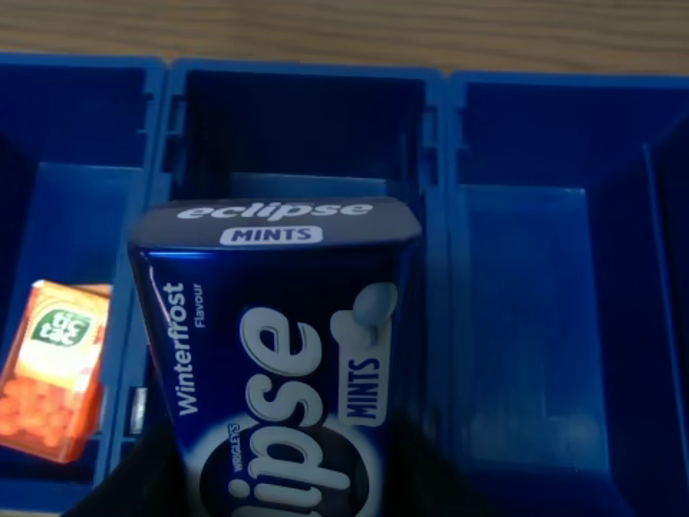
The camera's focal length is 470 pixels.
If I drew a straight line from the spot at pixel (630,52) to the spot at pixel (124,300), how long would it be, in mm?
299 mm.
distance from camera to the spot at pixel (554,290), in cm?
23.3 cm.
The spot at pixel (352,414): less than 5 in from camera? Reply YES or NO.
YES.
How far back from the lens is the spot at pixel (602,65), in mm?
278 mm.
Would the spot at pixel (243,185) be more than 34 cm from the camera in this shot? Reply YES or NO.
NO.
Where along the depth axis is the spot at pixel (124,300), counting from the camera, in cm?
14.2 cm.
